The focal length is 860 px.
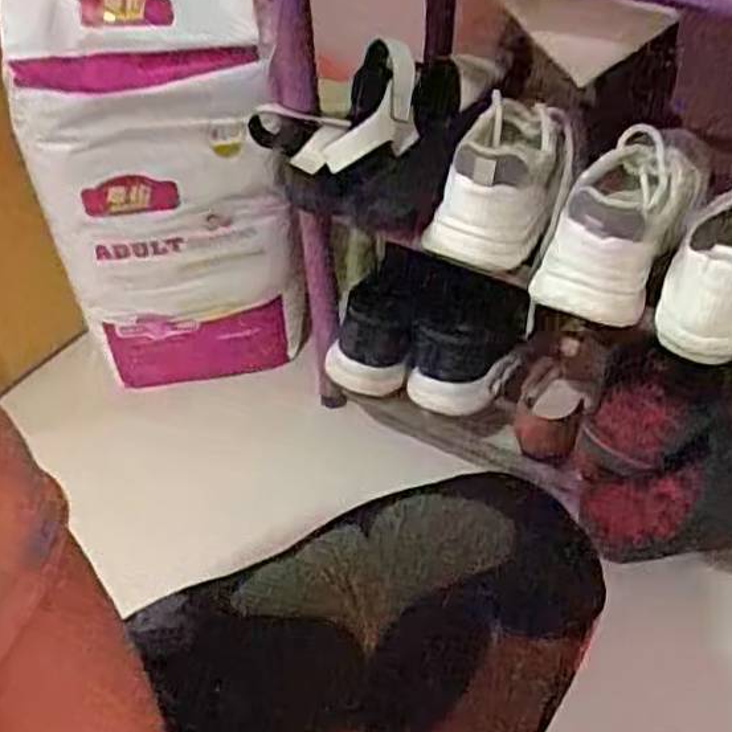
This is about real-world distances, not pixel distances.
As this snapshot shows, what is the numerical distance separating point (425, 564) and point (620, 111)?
600 mm

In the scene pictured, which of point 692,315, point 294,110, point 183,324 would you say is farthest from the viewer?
point 183,324

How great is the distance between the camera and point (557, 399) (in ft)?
3.205

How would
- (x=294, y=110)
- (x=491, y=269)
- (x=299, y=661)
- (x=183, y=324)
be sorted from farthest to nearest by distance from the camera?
(x=183, y=324)
(x=294, y=110)
(x=491, y=269)
(x=299, y=661)

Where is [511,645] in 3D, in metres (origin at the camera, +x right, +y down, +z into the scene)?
(0.065, 0.125, 0.377)

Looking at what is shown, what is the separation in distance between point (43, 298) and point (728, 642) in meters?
0.870

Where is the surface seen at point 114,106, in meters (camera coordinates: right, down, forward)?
(-0.246, -0.253, 0.850)

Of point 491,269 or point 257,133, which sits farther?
point 257,133

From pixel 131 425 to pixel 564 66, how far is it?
2.251 ft

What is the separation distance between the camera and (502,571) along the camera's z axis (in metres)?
0.386

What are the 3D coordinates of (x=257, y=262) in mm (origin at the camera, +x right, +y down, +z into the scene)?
(-123, -117, 979)

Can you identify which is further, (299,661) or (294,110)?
(294,110)

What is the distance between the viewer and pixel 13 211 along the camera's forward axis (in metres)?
0.954

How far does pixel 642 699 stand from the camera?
0.909 meters

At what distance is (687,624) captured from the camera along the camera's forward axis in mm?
921

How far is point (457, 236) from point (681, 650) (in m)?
0.535

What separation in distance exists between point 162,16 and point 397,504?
563 mm

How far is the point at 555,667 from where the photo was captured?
386mm

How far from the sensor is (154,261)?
961 millimetres

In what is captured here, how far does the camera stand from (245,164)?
0.871 meters

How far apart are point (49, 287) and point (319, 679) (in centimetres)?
77.1

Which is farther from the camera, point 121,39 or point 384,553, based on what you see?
point 121,39

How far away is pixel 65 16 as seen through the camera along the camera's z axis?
0.793 meters
